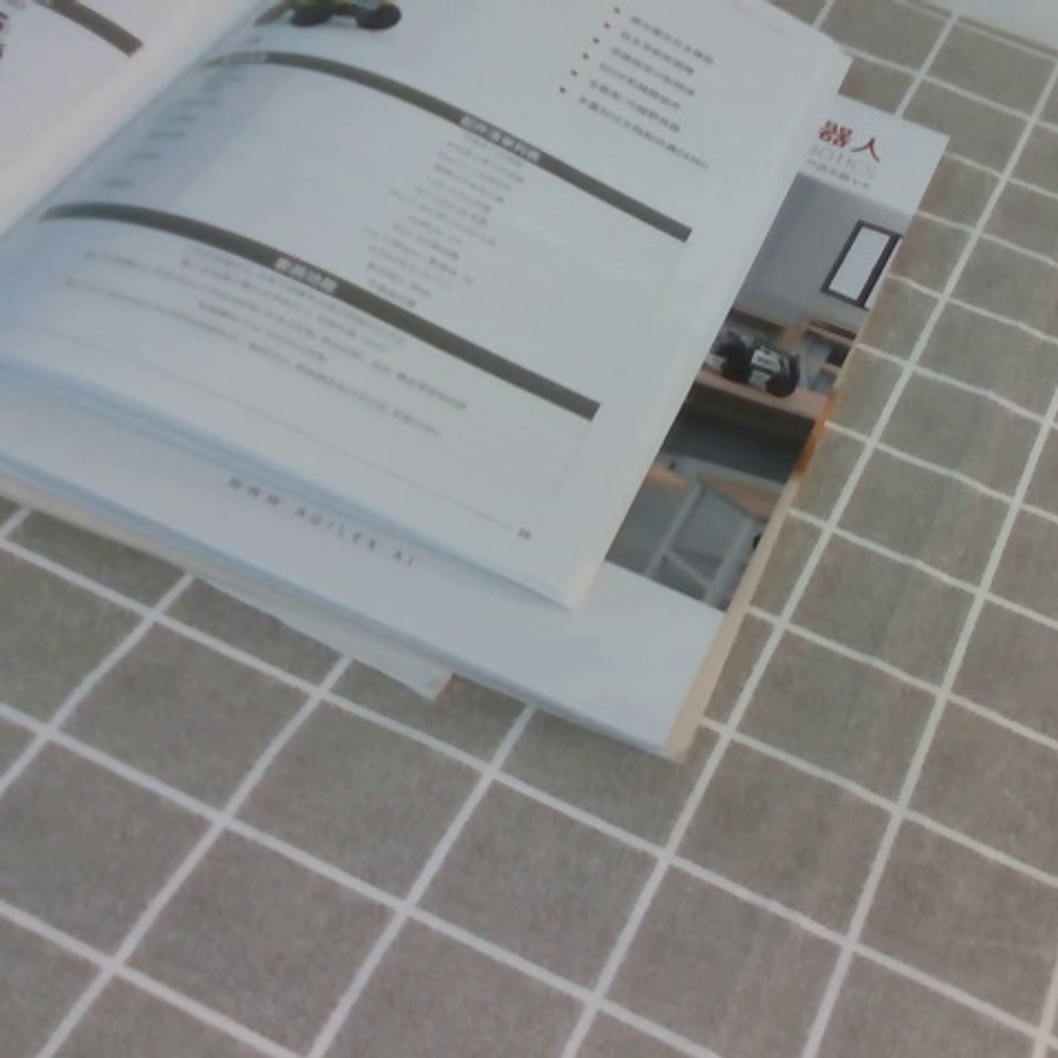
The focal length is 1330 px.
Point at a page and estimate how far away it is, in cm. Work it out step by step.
Position in the image: (408, 265)
Opposite edges: (175, 90), (713, 331)
Span in the image = √((713 - 175)² + (331 - 90)²) = 590 px
Physical span ≈ 19.2 cm
Depth = focal length × physical span / span in the image = 1330 × 19.2 / 590 = 43.3 cm
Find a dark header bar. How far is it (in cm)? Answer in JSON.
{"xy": [188, 230], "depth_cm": 38.8}
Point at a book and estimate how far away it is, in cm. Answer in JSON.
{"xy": [620, 649], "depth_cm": 35.2}
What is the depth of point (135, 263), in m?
0.38
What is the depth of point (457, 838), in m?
0.32
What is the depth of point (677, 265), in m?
0.43
